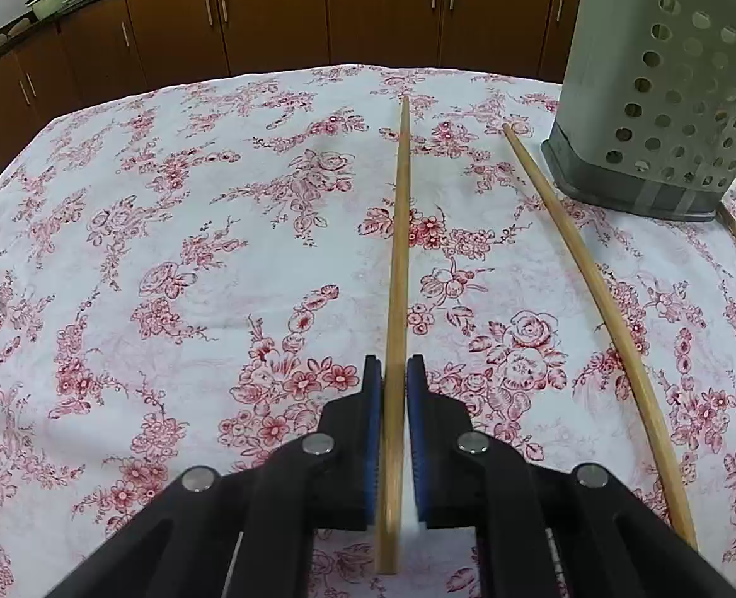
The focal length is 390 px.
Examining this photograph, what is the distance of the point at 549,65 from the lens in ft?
3.654

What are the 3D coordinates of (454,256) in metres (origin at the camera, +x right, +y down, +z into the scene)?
(0.037, -0.018, 0.164)

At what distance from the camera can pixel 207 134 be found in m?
0.234

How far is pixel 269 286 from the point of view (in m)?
0.157

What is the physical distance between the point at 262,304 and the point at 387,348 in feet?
0.176

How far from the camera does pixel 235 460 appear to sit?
0.379 ft

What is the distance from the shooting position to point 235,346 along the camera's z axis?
0.140m

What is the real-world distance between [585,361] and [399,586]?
10.4cm

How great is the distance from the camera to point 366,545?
10.0cm

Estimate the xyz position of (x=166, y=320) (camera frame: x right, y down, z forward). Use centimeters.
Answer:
(-8.5, 1.0, 14.8)

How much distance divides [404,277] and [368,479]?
0.311 ft

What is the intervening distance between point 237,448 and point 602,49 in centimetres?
22.6

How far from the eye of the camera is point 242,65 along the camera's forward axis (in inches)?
46.00

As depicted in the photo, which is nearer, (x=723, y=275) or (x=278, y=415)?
(x=278, y=415)

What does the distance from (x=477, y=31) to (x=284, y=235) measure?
4.263 ft

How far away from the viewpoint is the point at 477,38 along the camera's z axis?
3.507 feet

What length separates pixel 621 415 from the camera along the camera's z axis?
0.117m

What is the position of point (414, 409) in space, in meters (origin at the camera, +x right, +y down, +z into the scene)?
(0.011, 0.027, 0.092)

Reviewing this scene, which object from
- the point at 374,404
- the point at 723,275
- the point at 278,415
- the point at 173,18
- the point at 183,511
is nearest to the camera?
the point at 183,511

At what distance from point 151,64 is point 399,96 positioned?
1.429 meters

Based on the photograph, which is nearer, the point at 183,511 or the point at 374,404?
the point at 183,511

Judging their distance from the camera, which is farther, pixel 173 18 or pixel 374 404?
pixel 173 18

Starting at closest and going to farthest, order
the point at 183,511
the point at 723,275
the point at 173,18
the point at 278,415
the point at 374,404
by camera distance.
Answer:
the point at 183,511 < the point at 374,404 < the point at 278,415 < the point at 723,275 < the point at 173,18
